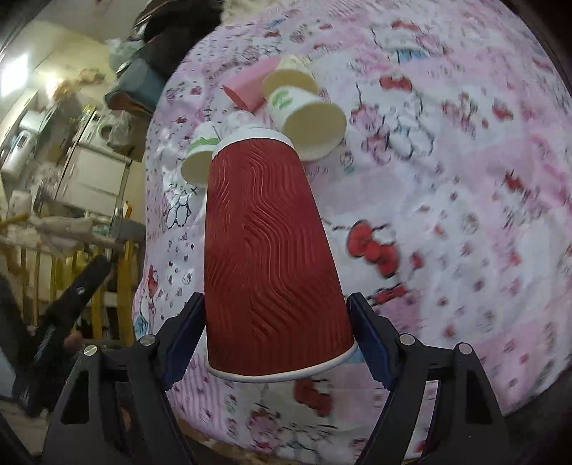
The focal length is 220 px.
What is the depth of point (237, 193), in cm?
10.6
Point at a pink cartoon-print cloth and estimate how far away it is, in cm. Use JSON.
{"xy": [449, 168], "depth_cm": 15.5}
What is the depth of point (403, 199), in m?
0.175
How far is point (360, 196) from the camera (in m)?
0.198
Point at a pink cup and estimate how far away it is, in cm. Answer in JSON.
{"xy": [243, 88], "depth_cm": 26.1}
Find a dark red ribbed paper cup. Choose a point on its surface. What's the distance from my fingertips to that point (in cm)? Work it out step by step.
Where the fingertips would meet: pixel (278, 298), depth ≈ 12.9 cm
Dark red ribbed paper cup: pixel (279, 322), depth ≈ 7.8 cm
Ahead = object depth - fingertip depth = 7.8 - 12.9 = -5.1 cm
Right of the fingertips ≈ 0.0 cm
Down from the fingertips ≈ -0.5 cm
Distance = √(ahead² + right² + down²) = √((-5.1)² + 0.0² + (-0.5)²) = 5.1 cm
